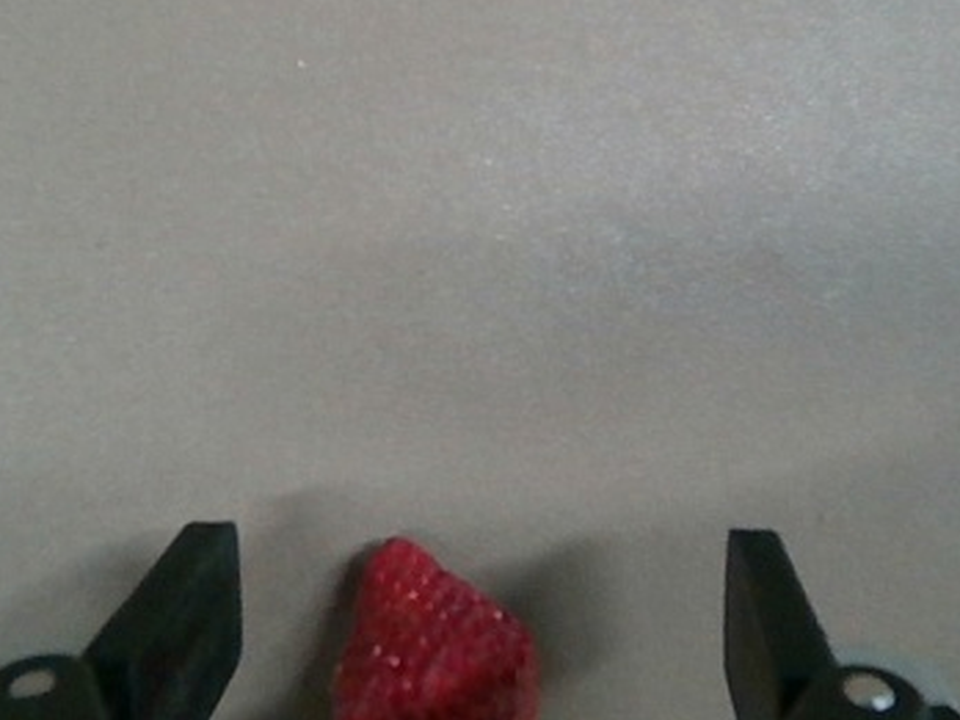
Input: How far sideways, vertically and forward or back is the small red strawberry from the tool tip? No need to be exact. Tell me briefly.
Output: That's 1 cm to the left, 0 cm down and 2 cm back.
